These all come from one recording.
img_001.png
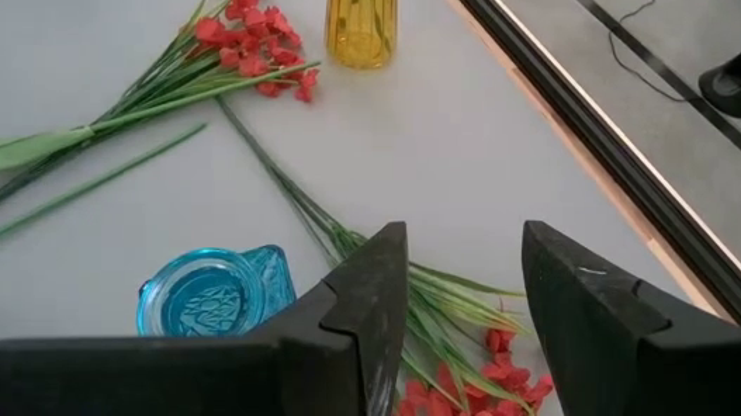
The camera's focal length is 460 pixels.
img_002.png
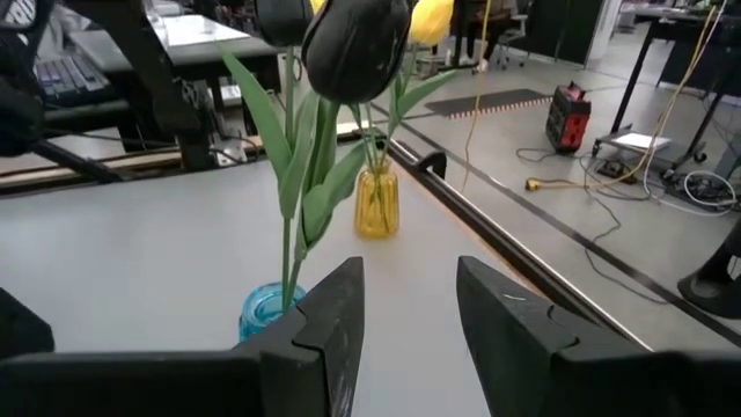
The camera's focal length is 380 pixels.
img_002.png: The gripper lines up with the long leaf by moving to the left.
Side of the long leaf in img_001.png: left.
